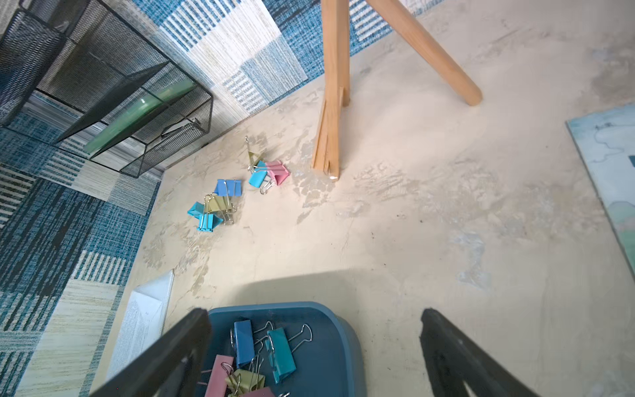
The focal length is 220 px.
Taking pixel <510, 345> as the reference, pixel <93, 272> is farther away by 41 centimetres.
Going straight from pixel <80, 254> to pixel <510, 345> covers 90 centimetres.
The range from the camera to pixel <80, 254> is 60 centimetres.
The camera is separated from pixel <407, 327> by 25 centimetres.
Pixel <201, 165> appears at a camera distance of 66 centimetres.
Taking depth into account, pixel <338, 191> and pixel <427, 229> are 14 centimetres apart.
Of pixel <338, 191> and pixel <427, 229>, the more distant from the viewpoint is pixel <338, 191>.
